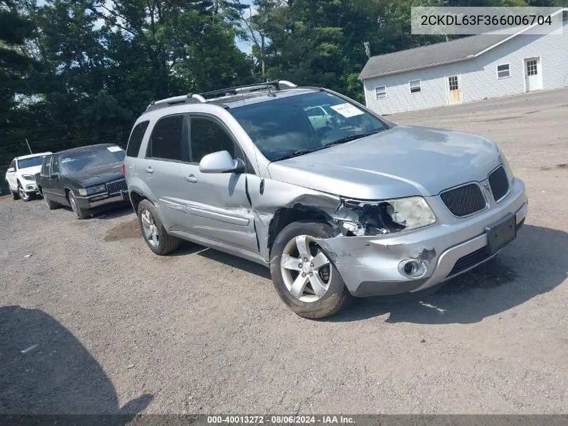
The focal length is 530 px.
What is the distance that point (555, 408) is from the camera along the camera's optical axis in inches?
118

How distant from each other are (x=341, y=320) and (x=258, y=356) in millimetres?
793

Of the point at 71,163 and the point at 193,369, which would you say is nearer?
the point at 193,369

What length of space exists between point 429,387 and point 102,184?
30.6 ft

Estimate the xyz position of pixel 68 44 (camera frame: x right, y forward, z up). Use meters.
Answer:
(-12.82, 31.60, 10.07)

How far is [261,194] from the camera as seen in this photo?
4.73 meters

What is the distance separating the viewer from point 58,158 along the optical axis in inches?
503

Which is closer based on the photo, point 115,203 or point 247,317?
point 247,317

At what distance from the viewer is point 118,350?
4.68 meters

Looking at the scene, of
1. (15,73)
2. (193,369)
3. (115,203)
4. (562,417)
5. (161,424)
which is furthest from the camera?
(15,73)

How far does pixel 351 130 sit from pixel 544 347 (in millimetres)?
2748

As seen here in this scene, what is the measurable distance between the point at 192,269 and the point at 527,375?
414 cm

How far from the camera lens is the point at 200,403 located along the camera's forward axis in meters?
3.65

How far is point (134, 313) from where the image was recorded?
5466 millimetres

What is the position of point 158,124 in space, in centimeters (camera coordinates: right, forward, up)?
(-154, 649, 109)

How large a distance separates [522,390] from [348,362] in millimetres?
1168

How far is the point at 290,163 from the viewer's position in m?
4.62

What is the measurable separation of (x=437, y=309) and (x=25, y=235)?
31.2ft

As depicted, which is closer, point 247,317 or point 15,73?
point 247,317

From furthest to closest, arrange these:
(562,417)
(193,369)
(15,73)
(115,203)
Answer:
1. (15,73)
2. (115,203)
3. (193,369)
4. (562,417)

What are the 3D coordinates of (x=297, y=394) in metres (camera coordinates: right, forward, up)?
(0.09, 3.56, -1.22)

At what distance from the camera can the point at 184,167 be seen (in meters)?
5.81

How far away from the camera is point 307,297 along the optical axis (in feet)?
14.9
